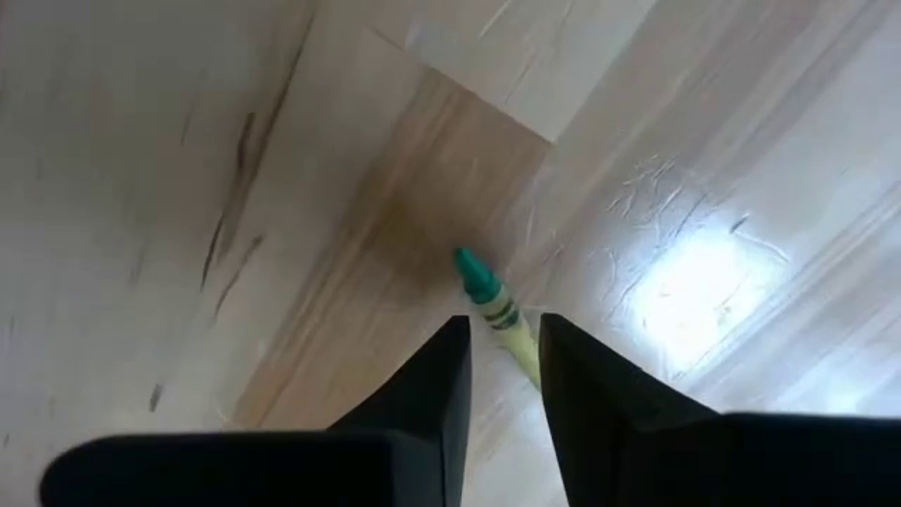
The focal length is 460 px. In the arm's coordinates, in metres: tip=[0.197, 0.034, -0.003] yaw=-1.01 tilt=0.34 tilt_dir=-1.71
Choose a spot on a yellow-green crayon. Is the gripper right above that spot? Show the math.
Yellow-green crayon: at (490, 304)
Where the gripper would land: (496, 317)
Error right in the picture ~ -0.002 m
Error up in the picture ~ 0.004 m
Picture right, in the arm's axes = (cos(yaw), sin(yaw)) = (cos(-1.01), sin(-1.01)) = (0.532, -0.847)
Picture up, in the arm's axes = (-sin(yaw), cos(yaw)) = (0.847, 0.532)
Move = error right * picture right + error up * picture up = -0.002 * (0.532, -0.847) + 0.004 * (0.847, 0.532) = (0.002, 0.004) m
Goal = tip + move = (0.197, 0.034) + (0.002, 0.004) = (0.199, 0.038) m
Length of the move = sqrt(0.002**2 + 0.004**2) = 0.004 m
Lined up (within 0.02 m)? 0.004 < 0.02, so yes
